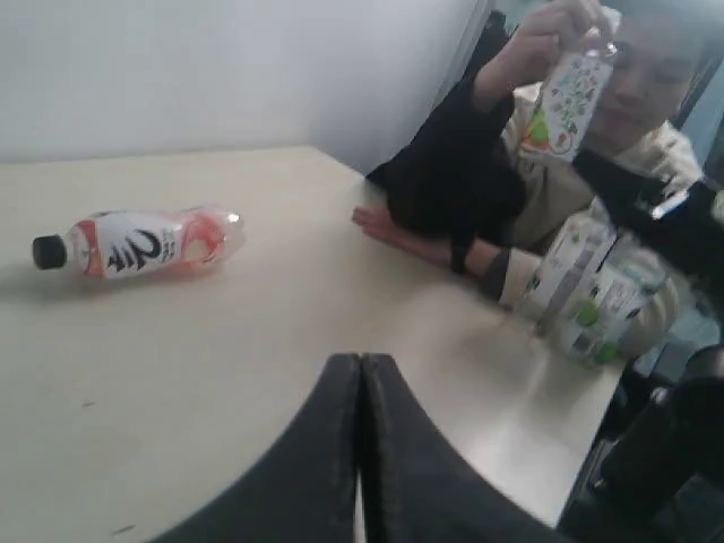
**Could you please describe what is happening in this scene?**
A bottle with a dark cap lies on its side on a pale tabletop, with the dark tip of a gripper at the bottom of the view. On the right, a person beside the table is holding up a patterned item, and dark equipment is partly visible in front of them.

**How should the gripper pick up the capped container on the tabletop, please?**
Grip gently around its middle, without squeezing hard.

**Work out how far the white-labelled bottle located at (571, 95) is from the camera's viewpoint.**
50.0 cm.

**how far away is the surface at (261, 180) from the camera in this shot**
89.8 cm.

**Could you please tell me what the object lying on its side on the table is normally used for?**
Holding a drink

